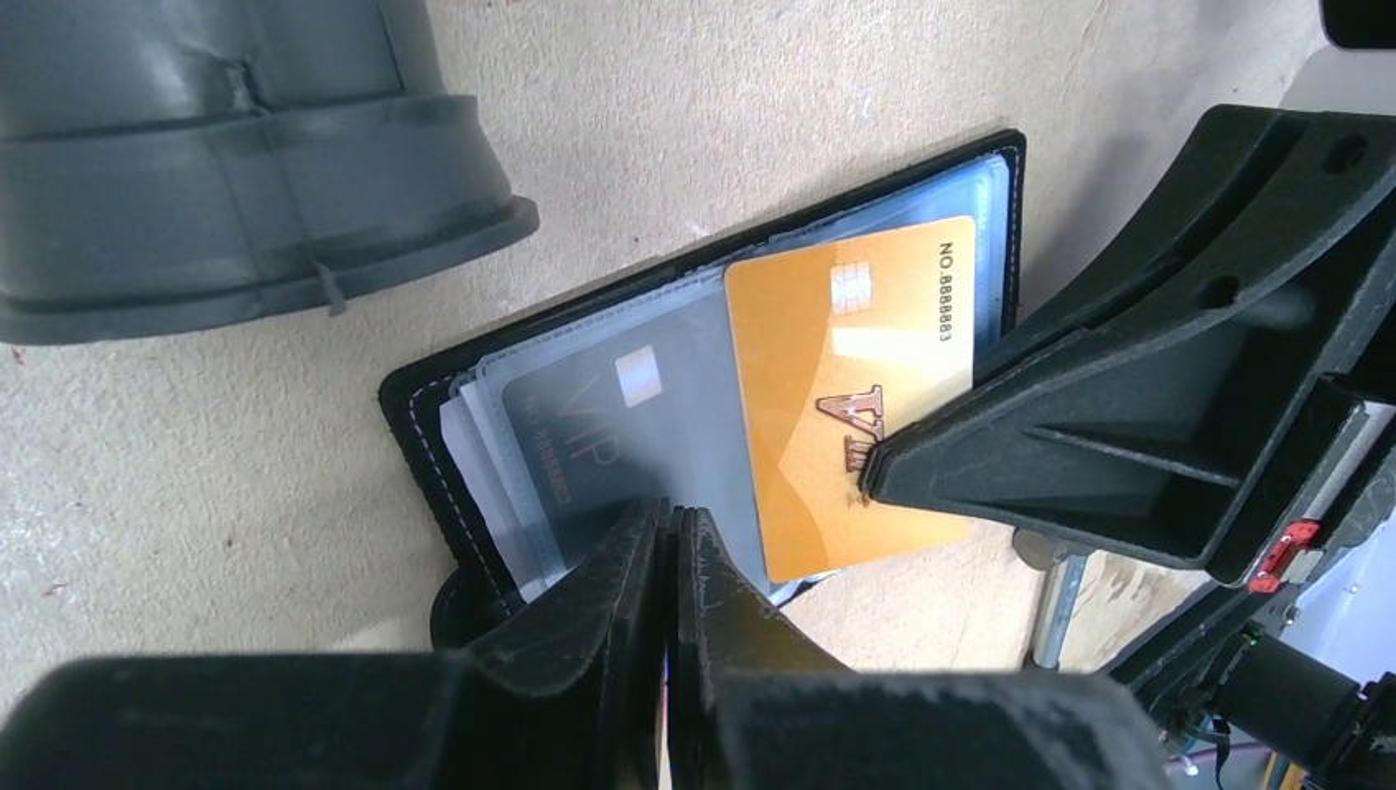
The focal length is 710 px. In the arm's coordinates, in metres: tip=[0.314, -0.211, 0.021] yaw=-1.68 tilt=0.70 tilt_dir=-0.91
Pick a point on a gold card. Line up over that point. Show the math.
Gold card: at (850, 308)
Spot straight below the gripper: (645, 493)
Gap right in the picture ≈ 0.042 m
Gap up in the picture ≈ 0.040 m
Picture right, in the arm's axes = (cos(yaw), sin(yaw)) = (cos(-1.68), sin(-1.68)) = (-0.109, -0.994)
Picture up, in the arm's axes = (-sin(yaw), cos(yaw)) = (0.994, -0.109)
Move = gap right × picture right + gap up × picture up = 0.042 × (-0.109, -0.994) + 0.040 × (0.994, -0.109) = (0.035, -0.046) m
Goal = tip + move = (0.314, -0.211) + (0.035, -0.046) = (0.349, -0.257) m
Length of the move = √(0.035² + (-0.046)²) = 0.058 m
Lined up before moving (within 0.02 m)? 0.058 ≥ 0.02, so no
